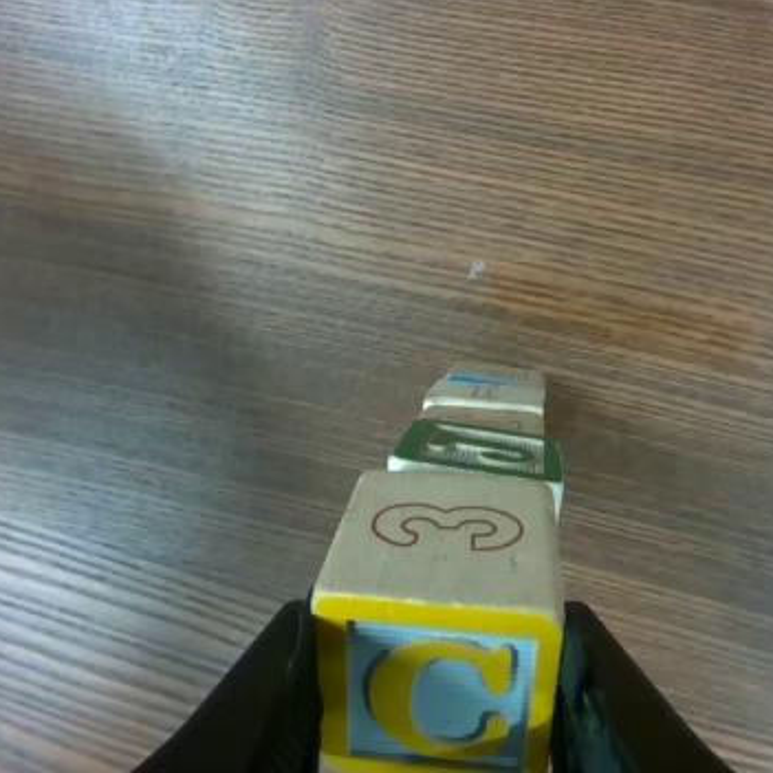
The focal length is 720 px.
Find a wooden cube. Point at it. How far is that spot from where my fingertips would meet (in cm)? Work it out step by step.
Where the fingertips would meet: at (438, 637), depth ≈ 9.5 cm
Wooden cube: at (439, 586), depth ≈ 8.7 cm
Forward = object depth − fingertip depth = 8.7 − 9.5 = -0.8 cm
Right of the fingertips ≈ 0.0 cm
Down from the fingertips ≈ -0.9 cm
Distance = √(forward² + right² + down²) = √((-0.8)² + 0.0² + (-0.9)²) = 1.2 cm
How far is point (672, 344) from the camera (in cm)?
22.8
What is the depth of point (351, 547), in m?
0.094
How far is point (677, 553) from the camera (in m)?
0.239
